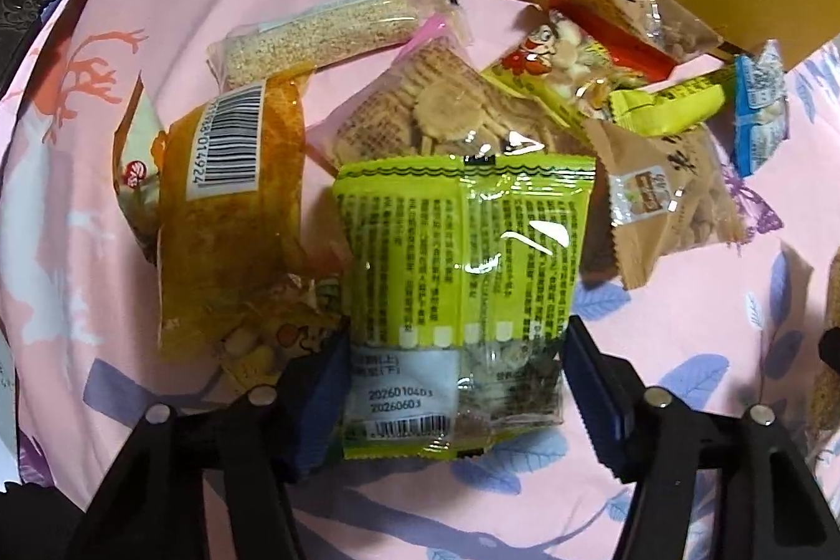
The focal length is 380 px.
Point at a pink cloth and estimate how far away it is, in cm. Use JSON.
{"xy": [498, 542], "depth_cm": 11.9}
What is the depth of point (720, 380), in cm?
14.6
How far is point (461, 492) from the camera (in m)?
0.12
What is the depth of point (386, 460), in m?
0.13
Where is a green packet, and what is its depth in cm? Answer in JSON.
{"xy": [464, 252], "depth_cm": 10.3}
